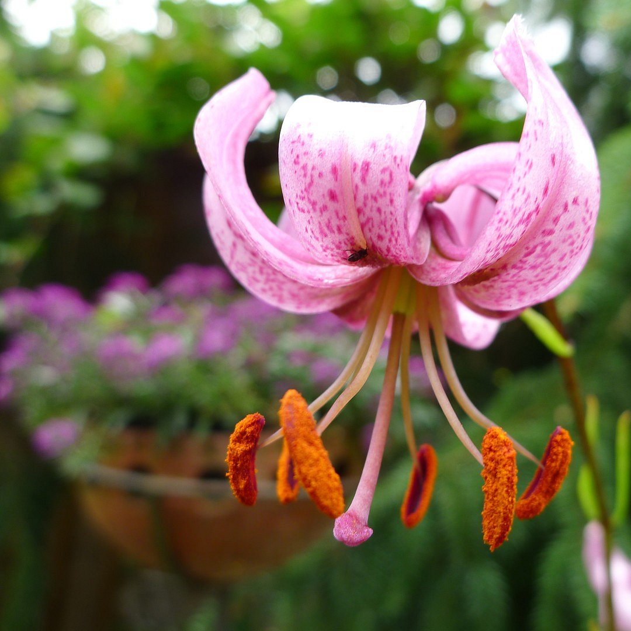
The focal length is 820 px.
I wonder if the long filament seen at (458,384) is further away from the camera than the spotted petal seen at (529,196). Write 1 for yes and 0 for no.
1
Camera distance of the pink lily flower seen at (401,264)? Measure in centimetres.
about 12 cm
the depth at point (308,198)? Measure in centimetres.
about 11 cm
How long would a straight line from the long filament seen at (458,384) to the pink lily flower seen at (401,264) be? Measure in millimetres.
about 26 mm
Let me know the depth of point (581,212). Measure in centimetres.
about 11 cm
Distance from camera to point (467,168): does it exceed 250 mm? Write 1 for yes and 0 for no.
0
